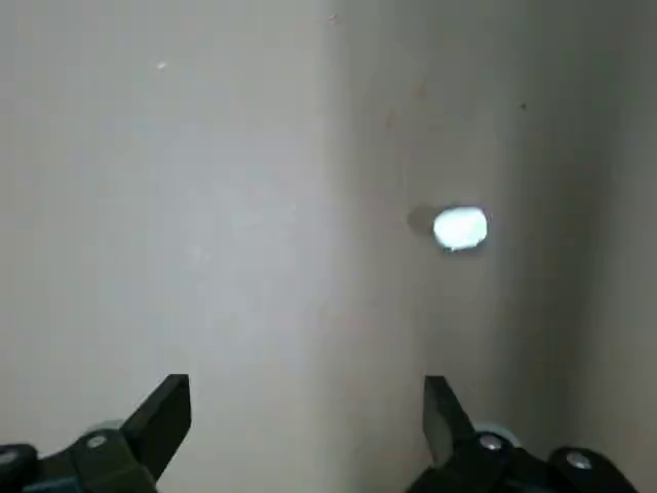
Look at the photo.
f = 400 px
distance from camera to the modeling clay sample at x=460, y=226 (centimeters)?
37.9 cm
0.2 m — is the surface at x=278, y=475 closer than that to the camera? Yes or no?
No
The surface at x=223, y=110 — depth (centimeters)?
36.9 cm
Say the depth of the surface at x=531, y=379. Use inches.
17.5 in
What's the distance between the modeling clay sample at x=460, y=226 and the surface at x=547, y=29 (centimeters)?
18.6 cm
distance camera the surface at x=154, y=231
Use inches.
15.9 in
